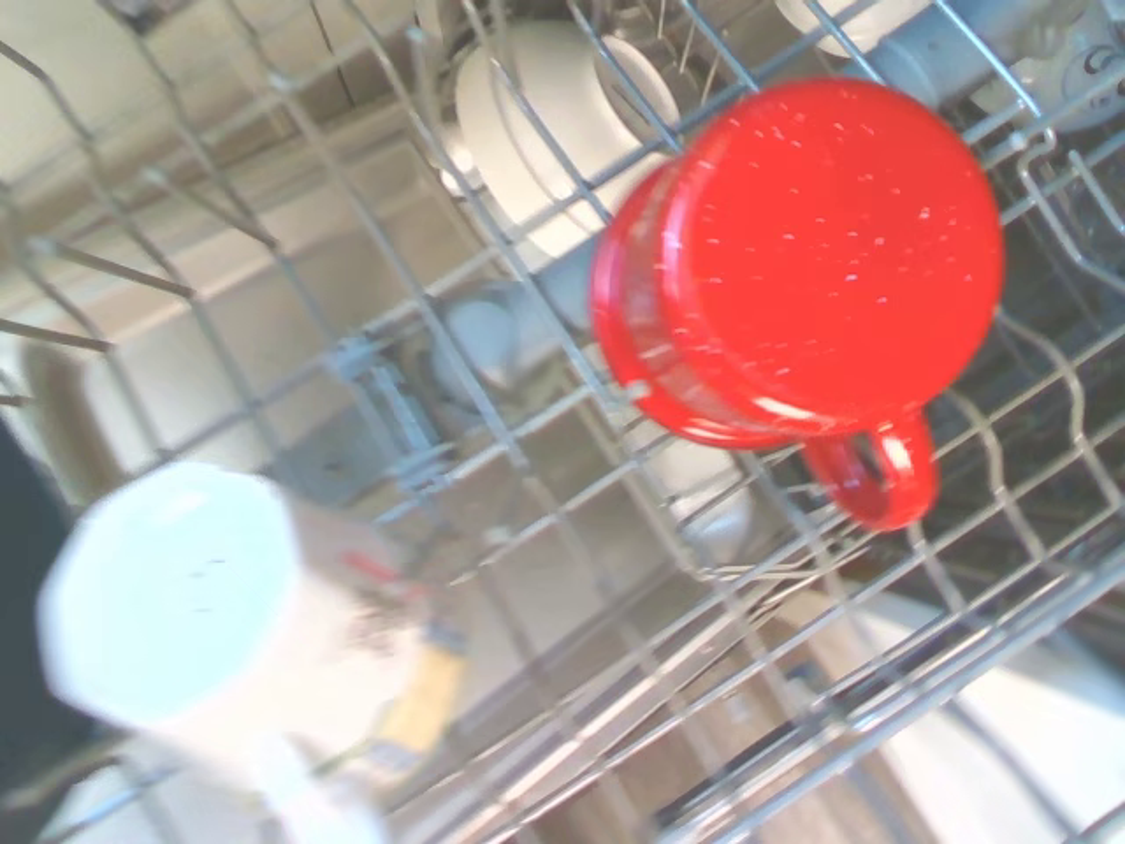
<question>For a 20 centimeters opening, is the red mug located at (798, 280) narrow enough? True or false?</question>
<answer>true</answer>
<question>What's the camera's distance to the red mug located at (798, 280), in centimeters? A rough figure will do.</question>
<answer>23</answer>
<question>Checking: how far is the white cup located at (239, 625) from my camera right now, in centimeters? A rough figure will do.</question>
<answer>22</answer>
